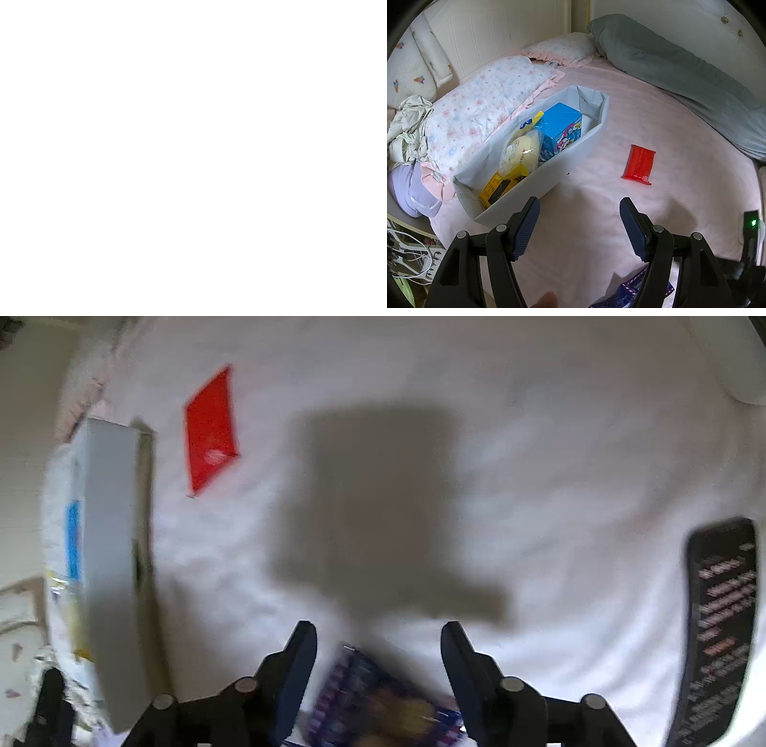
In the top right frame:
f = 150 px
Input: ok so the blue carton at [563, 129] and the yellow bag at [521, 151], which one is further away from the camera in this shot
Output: the blue carton
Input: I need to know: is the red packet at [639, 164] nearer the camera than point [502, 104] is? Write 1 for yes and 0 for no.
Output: 1
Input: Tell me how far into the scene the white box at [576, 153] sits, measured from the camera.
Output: 23.6 cm
